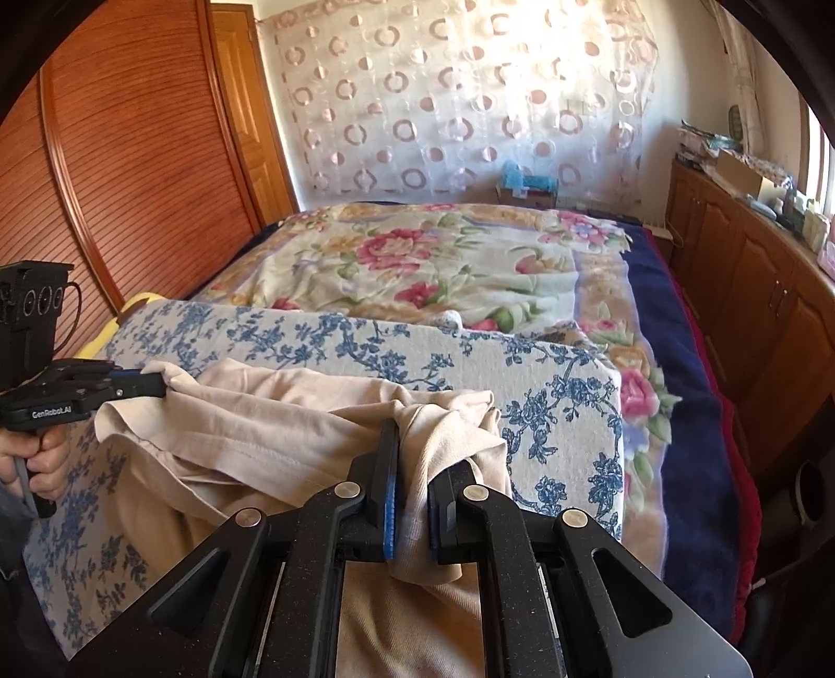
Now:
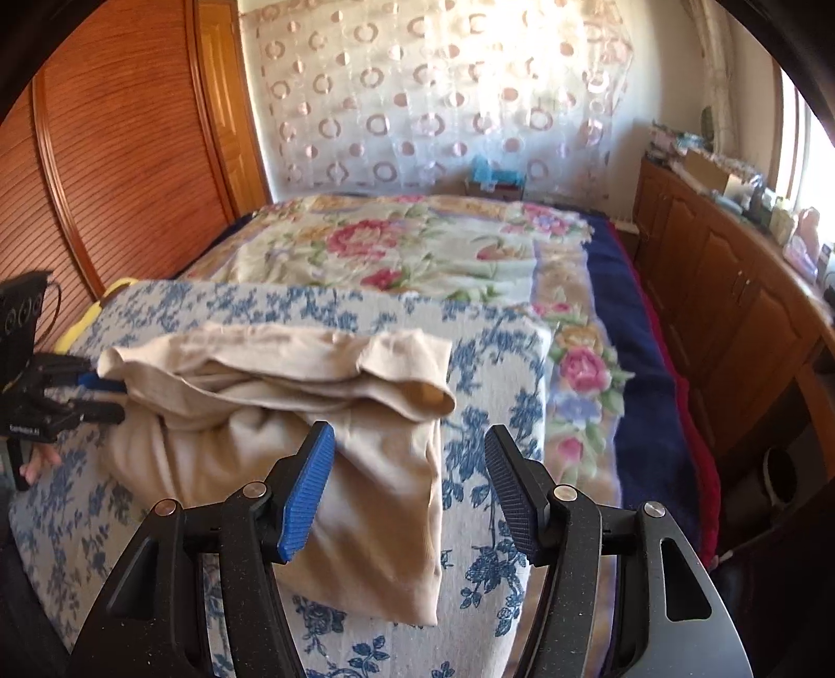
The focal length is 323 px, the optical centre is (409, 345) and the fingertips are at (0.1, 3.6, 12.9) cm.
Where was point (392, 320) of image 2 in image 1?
[447, 364]
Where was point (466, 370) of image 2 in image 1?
[538, 430]
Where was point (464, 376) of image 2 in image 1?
[536, 439]
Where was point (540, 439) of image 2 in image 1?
[620, 511]
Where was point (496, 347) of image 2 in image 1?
[570, 399]
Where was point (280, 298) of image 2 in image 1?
[311, 330]
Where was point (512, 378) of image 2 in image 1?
[589, 440]
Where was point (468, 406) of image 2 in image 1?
[543, 477]
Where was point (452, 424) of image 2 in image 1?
[526, 500]
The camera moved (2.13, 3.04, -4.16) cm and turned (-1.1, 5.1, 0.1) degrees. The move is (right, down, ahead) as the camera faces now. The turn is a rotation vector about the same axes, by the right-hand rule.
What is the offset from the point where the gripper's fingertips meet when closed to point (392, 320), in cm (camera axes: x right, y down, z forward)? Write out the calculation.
In image 1: (447, 364)
Lens distortion: small
With the camera's turn undone = (447, 364) rotated by (1.1, -5.1, -0.1) degrees = (418, 358)
Shift in y = 358 - 320 = 38 px
Pixels from centre = 358 - 345 = 13 px
Depth = (focal length * move down - pixels from centre * move ahead) / shift = (323 * 3.04 - 13 * (-4.16)) / 38 = (981.92 - (-54.08)) / 38 = 1036 / 38 = 27.3 cm
Right of the camera = (x - centre x) * depth / focal length = (392 - 409) * 27.3 / 323 = -1.4 cm
Down from the camera = (y - centre y) * depth / focal length = (320 - 345) * 27.3 / 323 = -2.1 cm
Offset = (right, down, depth) - fingertips = (-1.4, -2.1, 27.3) - (0.1, 3.6, 12.9) = (-1.5, -5.7, 14.4) cm
If I closed now, would that point be between the fingertips? no
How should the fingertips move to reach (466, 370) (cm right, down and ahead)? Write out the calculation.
In image 1: (538, 430)
Lens distortion: too large to triangulate
Estimated depth ≈ 22.9 cm
Right of the camera = (x - centre x) * depth / focal length = (466 - 409) * 22.9 / 323 = 4.0 cm
Down from the camera = (y - centre y) * depth / focal length = (370 - 345) * 22.9 / 323 = 1.8 cm
Offset = (right, down, depth) - fingertips = (4.0, 1.8, 22.9) - (0.1, 3.6, 12.9) = (3.9, -1.8, 10.0) cm
If I closed now, would that point be between the fingertips? no
